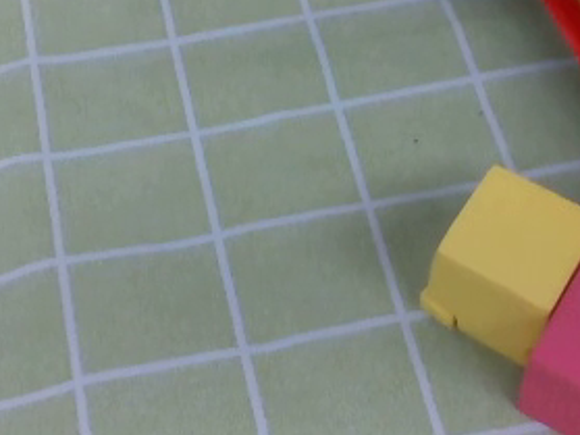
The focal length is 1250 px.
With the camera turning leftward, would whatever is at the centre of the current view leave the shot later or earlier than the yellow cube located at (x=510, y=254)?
later
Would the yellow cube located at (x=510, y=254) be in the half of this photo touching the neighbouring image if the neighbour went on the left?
no
